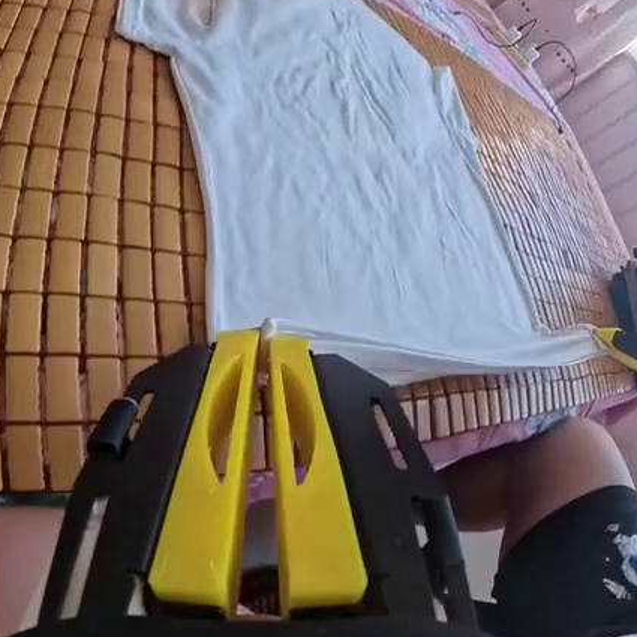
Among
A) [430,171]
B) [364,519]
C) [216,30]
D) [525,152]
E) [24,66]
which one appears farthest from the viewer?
[525,152]

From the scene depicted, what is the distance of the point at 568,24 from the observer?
146.6 centimetres

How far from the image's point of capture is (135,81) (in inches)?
12.51

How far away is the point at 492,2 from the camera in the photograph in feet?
5.683

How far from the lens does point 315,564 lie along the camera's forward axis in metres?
0.063

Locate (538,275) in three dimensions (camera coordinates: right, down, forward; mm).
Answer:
(347, -69, 616)

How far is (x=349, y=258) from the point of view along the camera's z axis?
15.02 inches

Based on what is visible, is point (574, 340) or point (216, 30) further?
point (574, 340)

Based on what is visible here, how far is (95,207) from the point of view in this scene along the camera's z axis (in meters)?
0.259

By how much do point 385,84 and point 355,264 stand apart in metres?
0.354

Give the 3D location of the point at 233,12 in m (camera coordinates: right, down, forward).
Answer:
(-0.094, -0.373, 0.430)

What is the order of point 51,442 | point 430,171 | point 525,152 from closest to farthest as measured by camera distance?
point 51,442 → point 430,171 → point 525,152

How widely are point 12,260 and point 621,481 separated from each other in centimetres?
66.9

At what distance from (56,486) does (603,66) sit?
7.608ft

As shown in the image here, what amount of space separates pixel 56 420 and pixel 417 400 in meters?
0.287

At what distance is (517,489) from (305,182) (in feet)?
1.545

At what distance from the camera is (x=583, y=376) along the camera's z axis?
602mm

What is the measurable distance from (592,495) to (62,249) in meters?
0.593

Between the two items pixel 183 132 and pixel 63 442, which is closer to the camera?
pixel 63 442

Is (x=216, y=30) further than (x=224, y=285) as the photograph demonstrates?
Yes

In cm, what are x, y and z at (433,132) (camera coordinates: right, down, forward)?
(17.5, -27.4, 58.5)

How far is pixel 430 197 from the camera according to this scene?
19.79 inches

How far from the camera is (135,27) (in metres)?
0.338
